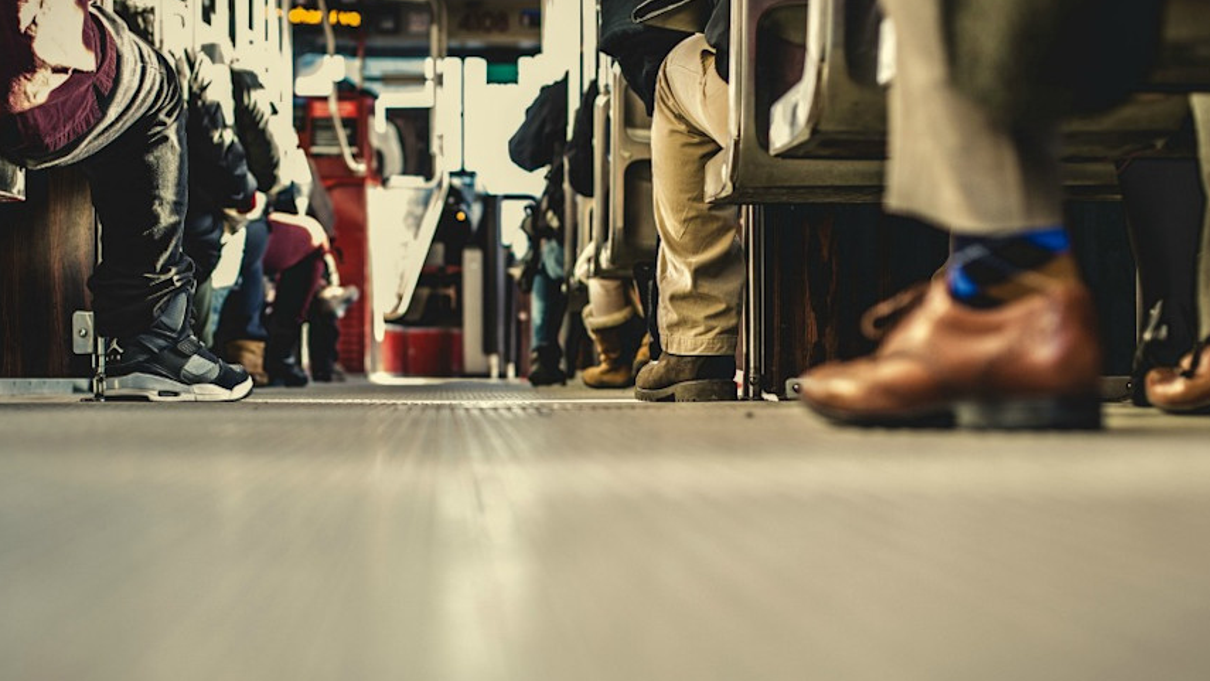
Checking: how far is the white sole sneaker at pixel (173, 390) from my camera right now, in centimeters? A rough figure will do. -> 264 cm
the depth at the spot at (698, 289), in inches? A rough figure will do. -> 103 in
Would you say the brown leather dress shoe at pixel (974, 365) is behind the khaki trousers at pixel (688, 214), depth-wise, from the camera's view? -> no
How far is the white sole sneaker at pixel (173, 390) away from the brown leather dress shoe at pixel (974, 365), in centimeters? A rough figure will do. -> 142 cm
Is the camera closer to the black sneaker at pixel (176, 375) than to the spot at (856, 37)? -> no
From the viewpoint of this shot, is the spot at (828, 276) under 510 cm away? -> yes
